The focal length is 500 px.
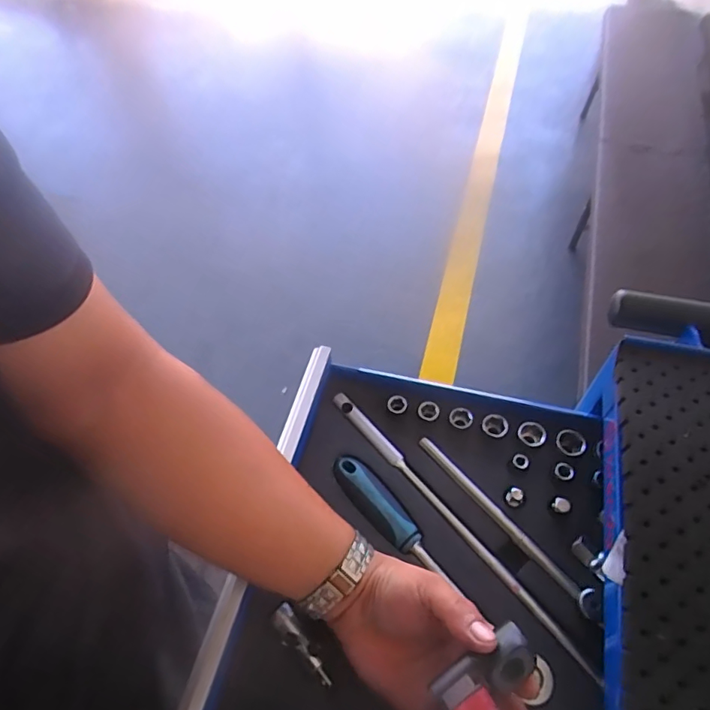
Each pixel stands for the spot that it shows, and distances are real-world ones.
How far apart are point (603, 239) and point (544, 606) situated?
1476mm

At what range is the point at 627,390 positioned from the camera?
16.12 inches

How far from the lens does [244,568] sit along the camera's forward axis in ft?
1.166

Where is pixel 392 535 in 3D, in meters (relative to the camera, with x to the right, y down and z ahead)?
(0.032, 0.157, 0.436)

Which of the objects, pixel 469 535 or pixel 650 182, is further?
pixel 650 182

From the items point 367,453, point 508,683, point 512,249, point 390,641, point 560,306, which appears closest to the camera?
point 508,683

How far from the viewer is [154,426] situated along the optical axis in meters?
0.330

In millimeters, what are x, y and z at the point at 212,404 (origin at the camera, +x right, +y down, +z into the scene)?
(-101, 35, 356)

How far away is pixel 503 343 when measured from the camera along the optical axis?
171.2cm

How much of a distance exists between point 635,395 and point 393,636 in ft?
0.873

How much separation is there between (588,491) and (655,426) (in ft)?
0.302

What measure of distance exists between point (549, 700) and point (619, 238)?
151.2 centimetres

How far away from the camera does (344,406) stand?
50.9 centimetres

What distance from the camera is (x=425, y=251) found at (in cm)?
209.8

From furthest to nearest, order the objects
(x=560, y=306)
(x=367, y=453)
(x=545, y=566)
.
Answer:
(x=560, y=306)
(x=367, y=453)
(x=545, y=566)

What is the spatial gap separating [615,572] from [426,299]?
5.068 ft

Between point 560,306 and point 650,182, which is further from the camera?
point 560,306

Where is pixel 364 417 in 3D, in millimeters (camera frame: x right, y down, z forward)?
(9, 63, 501)

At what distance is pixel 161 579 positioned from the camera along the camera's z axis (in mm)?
417

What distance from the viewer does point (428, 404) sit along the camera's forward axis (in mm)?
492

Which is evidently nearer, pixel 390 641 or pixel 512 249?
pixel 390 641

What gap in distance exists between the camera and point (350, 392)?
0.516 metres

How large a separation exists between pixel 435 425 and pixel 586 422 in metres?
0.139
